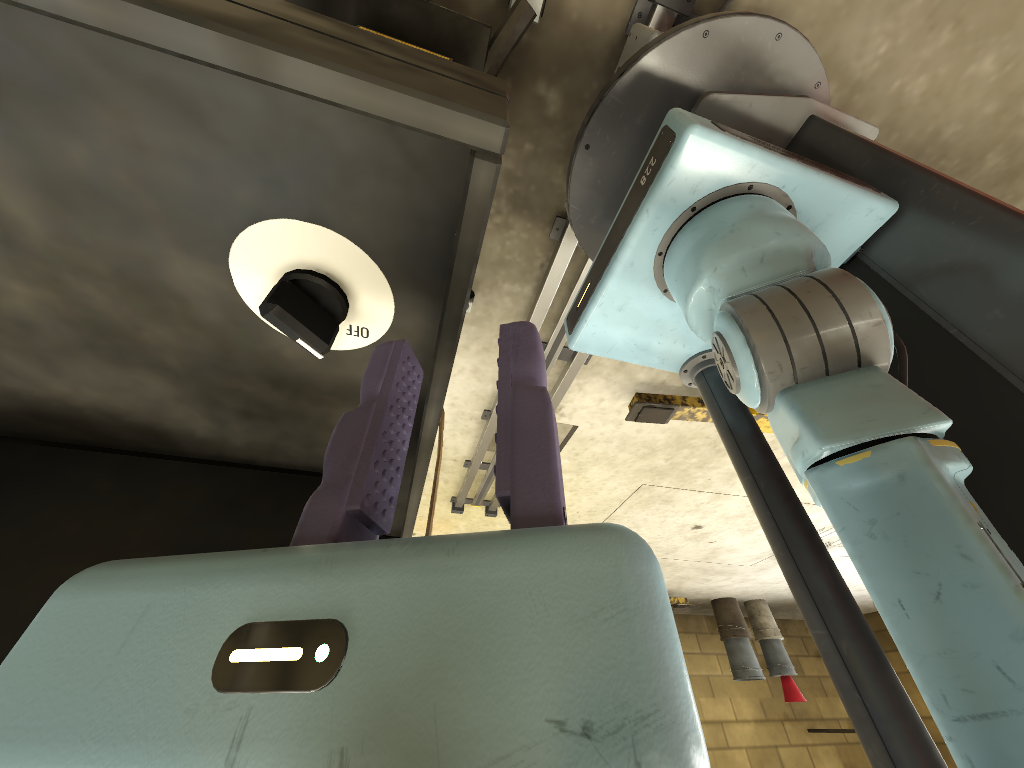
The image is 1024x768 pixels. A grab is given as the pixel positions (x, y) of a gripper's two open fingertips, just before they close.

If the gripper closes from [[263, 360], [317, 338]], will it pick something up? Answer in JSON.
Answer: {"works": false, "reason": "misses"}

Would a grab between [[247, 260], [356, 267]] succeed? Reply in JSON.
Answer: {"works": false, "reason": "slips"}

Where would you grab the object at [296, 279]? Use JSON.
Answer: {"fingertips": [[239, 253], [374, 337]]}

